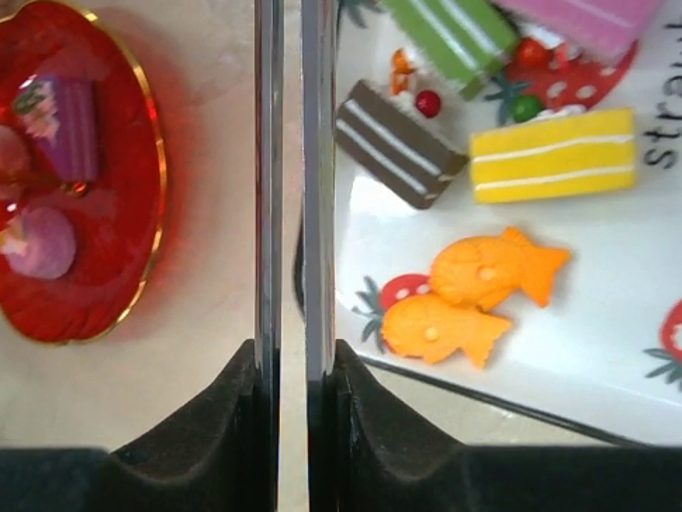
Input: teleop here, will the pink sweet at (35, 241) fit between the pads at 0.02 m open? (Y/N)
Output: N
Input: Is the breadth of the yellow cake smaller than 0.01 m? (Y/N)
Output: N
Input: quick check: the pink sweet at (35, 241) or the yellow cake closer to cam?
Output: Measured from the camera, the closer of the pink sweet at (35, 241) and the yellow cake is the yellow cake.
